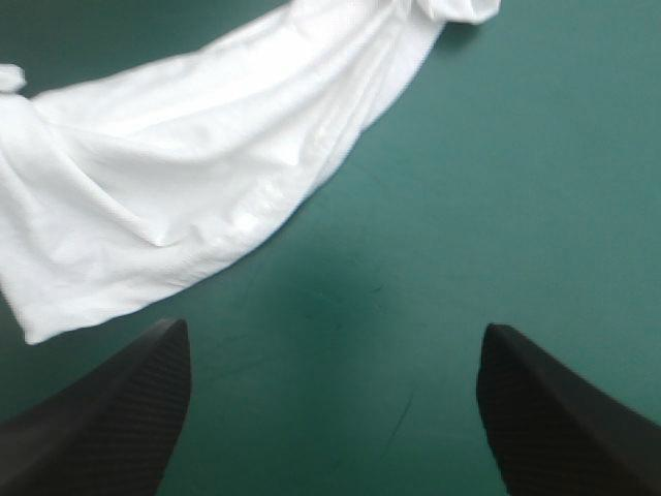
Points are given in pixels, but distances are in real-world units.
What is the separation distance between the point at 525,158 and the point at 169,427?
10.60 inches

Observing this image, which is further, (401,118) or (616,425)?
(401,118)

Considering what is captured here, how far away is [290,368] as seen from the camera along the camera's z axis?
301 mm

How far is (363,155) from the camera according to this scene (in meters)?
0.31

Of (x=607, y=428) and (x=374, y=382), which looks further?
(x=374, y=382)

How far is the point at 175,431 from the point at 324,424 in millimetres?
202

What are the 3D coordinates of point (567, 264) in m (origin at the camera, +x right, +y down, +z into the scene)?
(0.144, 0.024, 0.310)

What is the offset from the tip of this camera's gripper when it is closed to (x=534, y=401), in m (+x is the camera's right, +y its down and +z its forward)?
(0.036, 0.000, -0.028)

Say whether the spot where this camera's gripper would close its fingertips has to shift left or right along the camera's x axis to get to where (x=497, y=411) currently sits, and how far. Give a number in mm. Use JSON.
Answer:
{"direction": "right", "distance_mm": 35}

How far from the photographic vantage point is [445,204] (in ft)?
1.02

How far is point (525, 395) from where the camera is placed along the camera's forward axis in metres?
0.10

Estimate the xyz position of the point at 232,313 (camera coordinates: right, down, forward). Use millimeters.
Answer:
(-57, 53, 302)

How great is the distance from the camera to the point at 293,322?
303 millimetres

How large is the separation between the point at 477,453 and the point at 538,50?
0.809 feet

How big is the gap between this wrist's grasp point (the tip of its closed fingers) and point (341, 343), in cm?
18.5

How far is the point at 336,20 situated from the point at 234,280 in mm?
170

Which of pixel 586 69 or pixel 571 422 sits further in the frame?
pixel 586 69

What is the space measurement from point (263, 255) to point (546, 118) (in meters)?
0.19

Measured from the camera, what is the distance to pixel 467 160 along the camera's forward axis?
31.3 centimetres

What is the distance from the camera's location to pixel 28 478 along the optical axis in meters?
0.06

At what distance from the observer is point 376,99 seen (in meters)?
0.31

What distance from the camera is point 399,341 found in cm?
30.4

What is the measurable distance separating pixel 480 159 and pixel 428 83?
0.06m

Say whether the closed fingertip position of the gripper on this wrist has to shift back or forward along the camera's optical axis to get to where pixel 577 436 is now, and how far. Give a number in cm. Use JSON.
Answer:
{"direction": "back", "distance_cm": 4.4}

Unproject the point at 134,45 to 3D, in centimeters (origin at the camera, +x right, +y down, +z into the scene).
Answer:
(-11.8, -10.8, 31.3)
